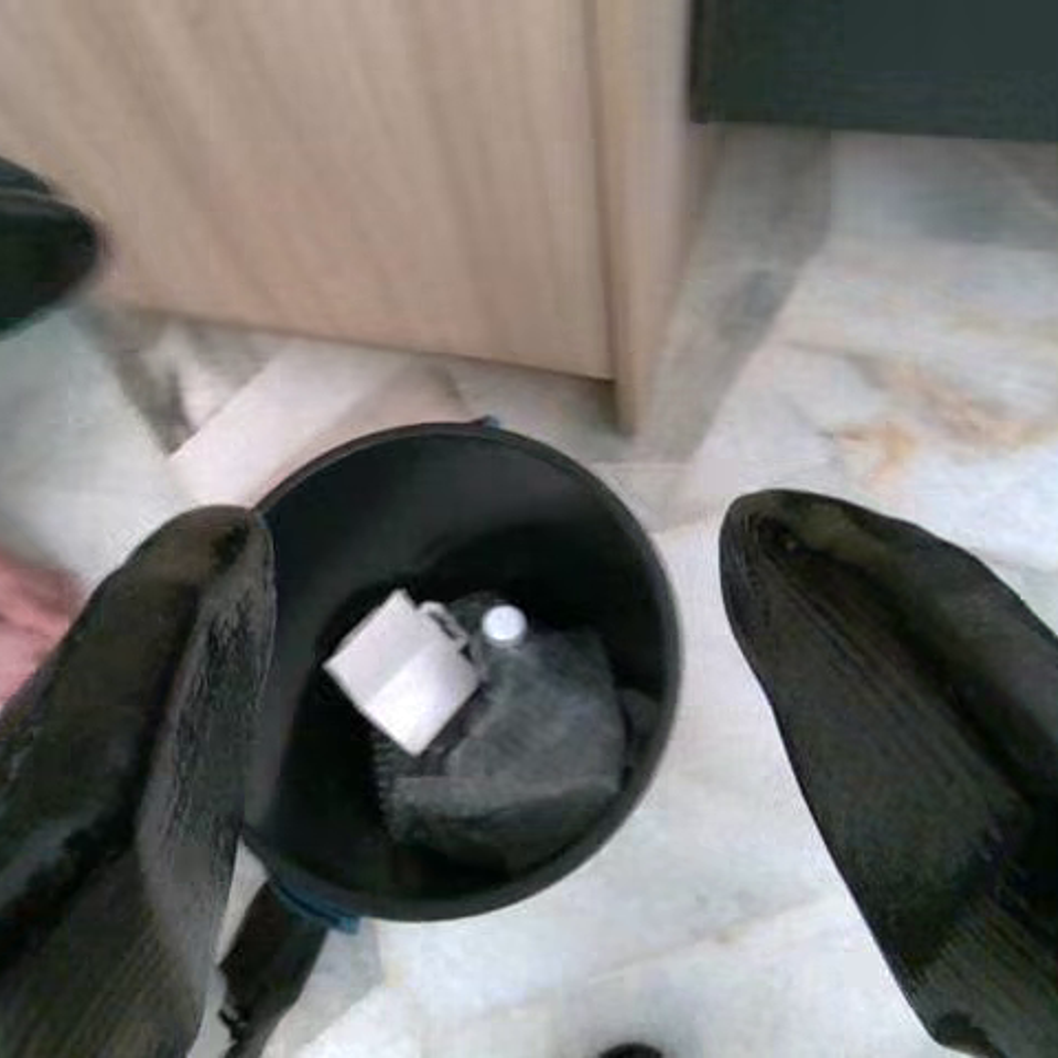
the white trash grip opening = 4 inches.
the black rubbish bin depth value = 25 inches.
